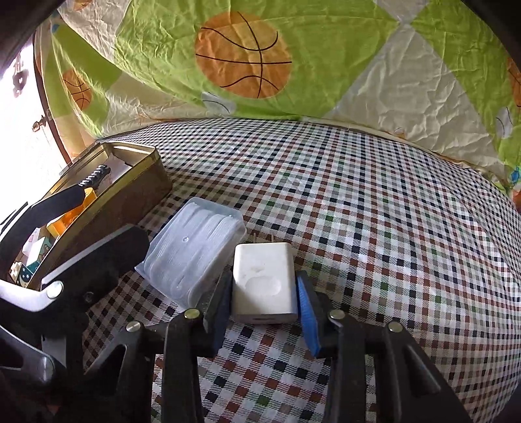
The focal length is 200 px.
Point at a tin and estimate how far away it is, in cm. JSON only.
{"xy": [137, 189], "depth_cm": 16.8}
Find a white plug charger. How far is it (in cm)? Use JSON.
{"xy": [263, 282], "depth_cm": 10.5}
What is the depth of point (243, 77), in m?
0.250
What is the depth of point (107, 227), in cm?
14.8
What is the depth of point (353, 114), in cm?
25.3
